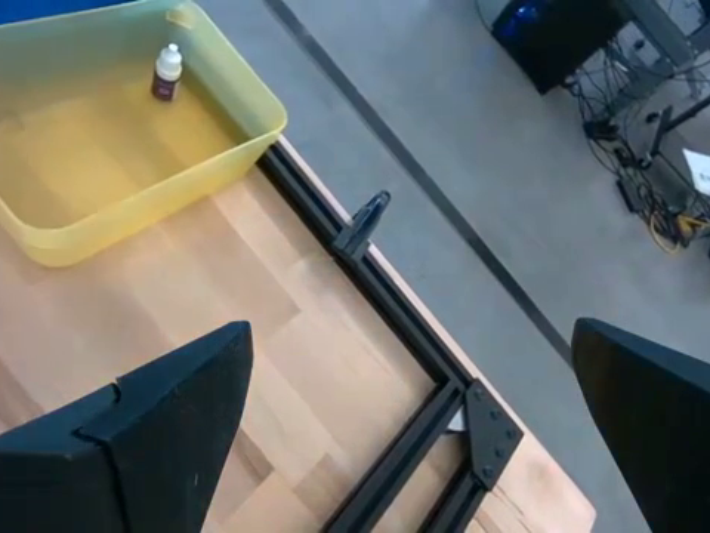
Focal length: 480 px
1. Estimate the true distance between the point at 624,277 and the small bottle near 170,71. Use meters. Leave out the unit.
2.13
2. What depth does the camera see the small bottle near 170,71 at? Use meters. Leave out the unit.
0.36
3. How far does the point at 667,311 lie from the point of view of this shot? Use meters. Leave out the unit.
2.06
